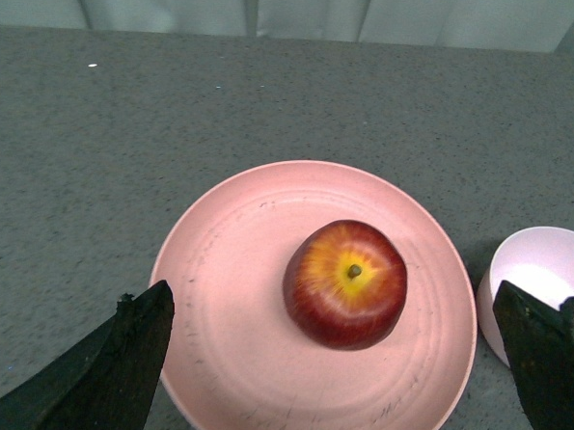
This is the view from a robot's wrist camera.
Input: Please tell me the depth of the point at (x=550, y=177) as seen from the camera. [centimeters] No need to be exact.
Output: 38 centimeters
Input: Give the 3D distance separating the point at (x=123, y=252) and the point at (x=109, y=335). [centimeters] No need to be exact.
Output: 24 centimeters
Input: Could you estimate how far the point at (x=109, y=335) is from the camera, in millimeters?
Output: 77 millimeters
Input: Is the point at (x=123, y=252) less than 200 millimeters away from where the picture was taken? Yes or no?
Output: No
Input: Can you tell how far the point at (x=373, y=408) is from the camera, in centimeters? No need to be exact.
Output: 25 centimeters
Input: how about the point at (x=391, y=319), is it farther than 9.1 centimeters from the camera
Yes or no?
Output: Yes
